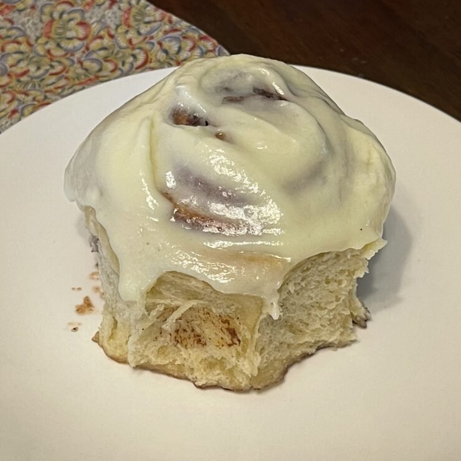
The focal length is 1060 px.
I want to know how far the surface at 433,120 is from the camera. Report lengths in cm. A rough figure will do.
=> 37 cm
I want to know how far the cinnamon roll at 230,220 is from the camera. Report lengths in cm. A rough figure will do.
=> 29 cm
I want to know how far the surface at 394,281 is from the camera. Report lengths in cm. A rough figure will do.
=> 33 cm
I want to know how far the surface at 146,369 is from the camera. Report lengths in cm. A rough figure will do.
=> 32 cm
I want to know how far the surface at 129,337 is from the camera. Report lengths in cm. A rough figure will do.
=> 32 cm
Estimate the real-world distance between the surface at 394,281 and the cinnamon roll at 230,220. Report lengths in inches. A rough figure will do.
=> 3 in
